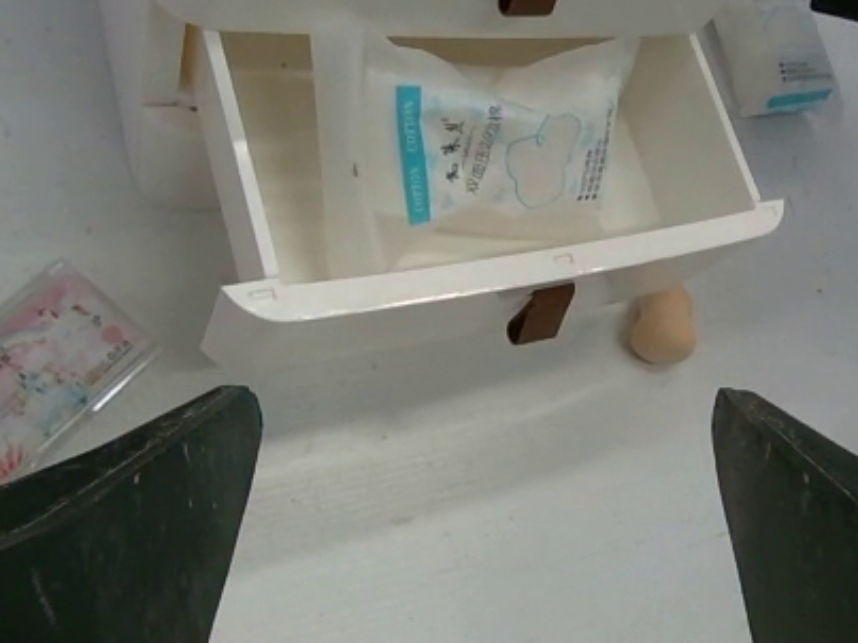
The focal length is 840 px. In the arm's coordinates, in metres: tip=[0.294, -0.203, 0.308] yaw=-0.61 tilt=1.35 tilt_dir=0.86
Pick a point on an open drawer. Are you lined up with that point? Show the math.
Open drawer: pixel (486, 301)
Spot straight below the gripper: (228, 587)
Gap right in the image ~ 0.064 m
Gap up in the image ~ 0.100 m
Image right, in the arm's axes = (cos(yaw), sin(yaw)) = (cos(-0.61), sin(-0.61)) = (0.820, -0.573)
Image up, in the arm's axes = (-sin(yaw), cos(yaw)) = (0.573, 0.820)
Move = gap right * image right + gap up * image up = 0.064 * (0.820, -0.573) + 0.100 * (0.573, 0.820) = (0.110, 0.045) m
Goal = tip + move = (0.294, -0.203) + (0.110, 0.045) = (0.404, -0.158) m
Length of the move = sqrt(0.110**2 + 0.045**2) = 0.119 m
Lined up (within 0.02 m)? 0.119 >= 0.02, so no
